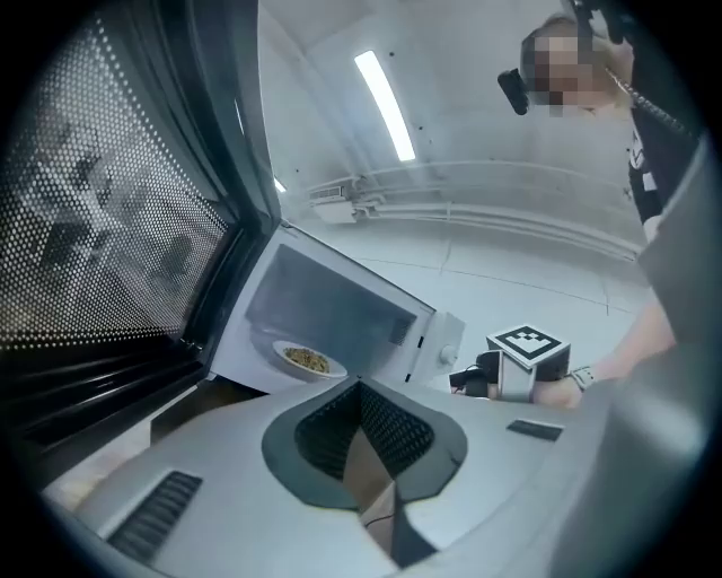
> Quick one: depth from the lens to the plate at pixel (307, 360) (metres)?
Around 0.31 m
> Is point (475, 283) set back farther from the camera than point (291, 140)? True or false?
False
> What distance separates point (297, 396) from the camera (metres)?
Around 0.07 m
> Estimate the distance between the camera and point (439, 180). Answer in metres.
Around 2.35 m
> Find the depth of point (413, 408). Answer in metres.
Around 0.06 m
